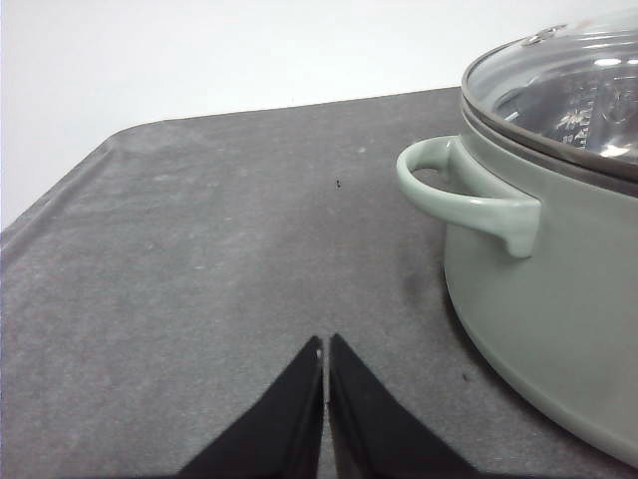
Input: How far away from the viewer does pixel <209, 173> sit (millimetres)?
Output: around 543 mm
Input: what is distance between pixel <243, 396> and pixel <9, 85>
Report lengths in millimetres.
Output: around 713 mm
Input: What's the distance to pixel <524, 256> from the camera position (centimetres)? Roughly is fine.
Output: around 18 cm
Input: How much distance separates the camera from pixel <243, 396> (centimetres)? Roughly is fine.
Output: around 26 cm
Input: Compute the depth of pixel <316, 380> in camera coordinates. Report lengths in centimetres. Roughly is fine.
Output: around 10 cm
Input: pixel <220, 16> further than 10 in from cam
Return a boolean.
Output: true
